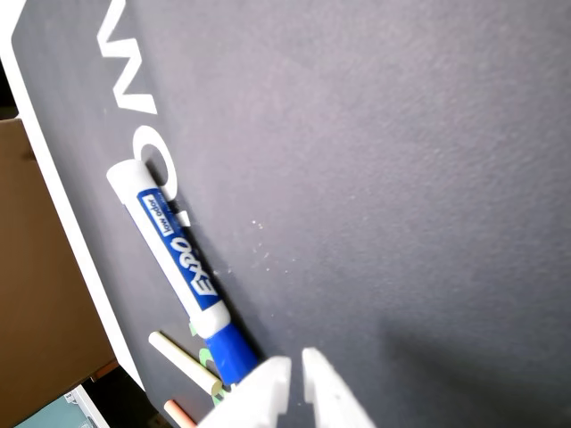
Which lies at a shorter distance from the camera: the surface at <500, 341> or the surface at <234, 68>? Format: JSON
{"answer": "surface at <500, 341>"}
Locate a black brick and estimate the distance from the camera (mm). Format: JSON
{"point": null, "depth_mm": null}
Check whether the camera can see a marker. Format: JSON
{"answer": true}
